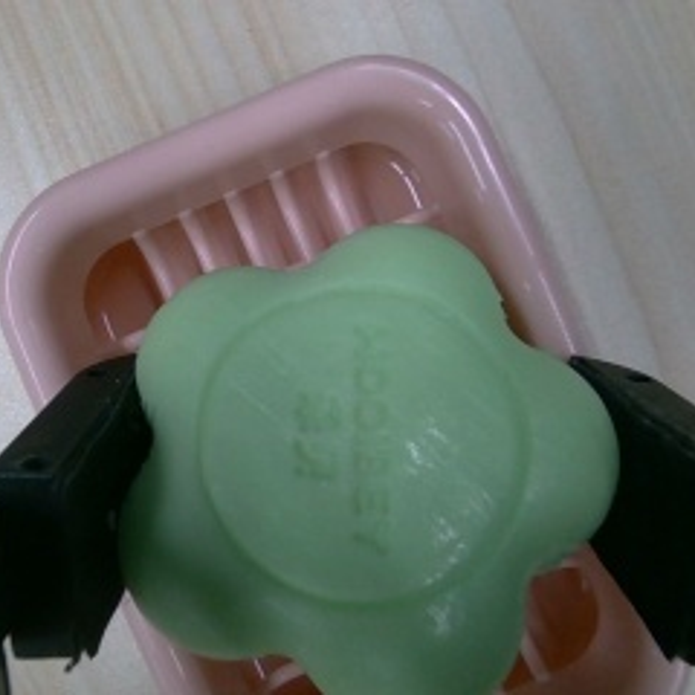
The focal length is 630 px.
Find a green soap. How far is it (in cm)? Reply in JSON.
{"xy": [377, 470], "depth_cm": 6.8}
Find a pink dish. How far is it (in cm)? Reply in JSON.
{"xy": [357, 152], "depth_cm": 11.0}
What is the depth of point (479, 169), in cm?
10.0
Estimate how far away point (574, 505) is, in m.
0.071
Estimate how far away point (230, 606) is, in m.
0.071
